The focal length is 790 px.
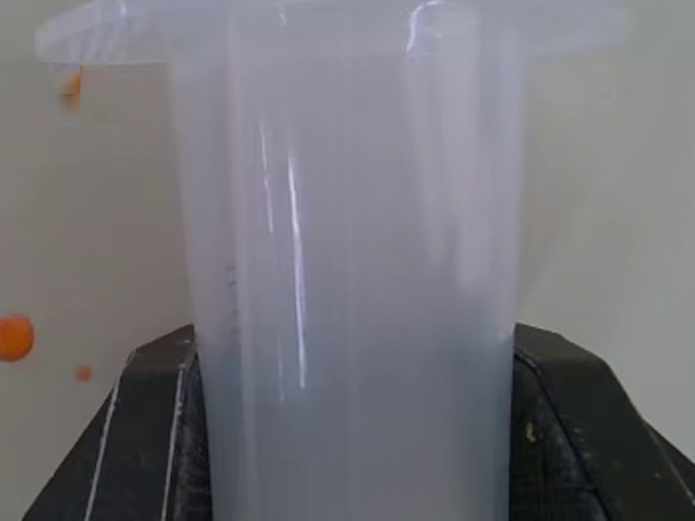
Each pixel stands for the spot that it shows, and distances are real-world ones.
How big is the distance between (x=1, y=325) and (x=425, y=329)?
55 mm

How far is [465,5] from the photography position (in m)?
0.08

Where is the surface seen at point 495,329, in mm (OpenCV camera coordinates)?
(14, 7, 79)

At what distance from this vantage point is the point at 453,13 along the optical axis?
0.08 metres

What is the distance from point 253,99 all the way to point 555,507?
0.05m

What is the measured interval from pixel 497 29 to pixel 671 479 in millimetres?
50

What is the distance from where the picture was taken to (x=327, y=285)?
2.93 inches

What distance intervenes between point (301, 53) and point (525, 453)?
44 mm

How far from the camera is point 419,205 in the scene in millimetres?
77

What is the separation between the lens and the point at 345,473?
0.250 ft

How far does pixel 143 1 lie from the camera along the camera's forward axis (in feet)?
0.27

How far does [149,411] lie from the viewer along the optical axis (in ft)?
0.23

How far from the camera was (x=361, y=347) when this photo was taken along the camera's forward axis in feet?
0.25

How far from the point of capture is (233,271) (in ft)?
0.24

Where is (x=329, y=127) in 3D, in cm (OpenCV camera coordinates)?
(-0.2, -1.2, 7.5)

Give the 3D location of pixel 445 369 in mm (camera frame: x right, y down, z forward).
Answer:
(9, 11, 77)

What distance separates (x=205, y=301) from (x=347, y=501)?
0.02 m
